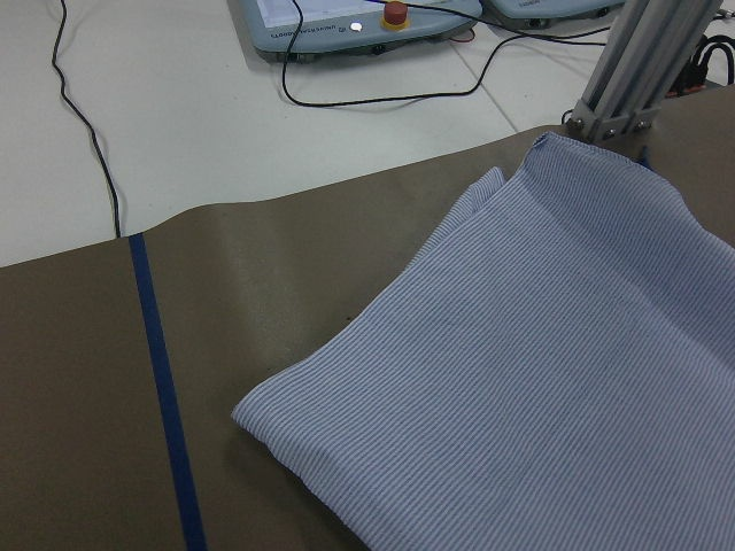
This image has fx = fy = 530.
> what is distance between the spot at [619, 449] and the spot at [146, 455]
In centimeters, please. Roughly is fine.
27 centimeters
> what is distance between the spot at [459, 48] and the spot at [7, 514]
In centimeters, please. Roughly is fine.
67 centimeters
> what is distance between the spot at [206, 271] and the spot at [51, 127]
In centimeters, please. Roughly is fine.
36 centimeters
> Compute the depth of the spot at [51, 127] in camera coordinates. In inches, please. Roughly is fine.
23 inches
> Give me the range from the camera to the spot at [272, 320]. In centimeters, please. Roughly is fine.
35 centimeters
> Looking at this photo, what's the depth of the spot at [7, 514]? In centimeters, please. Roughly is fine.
28 centimeters
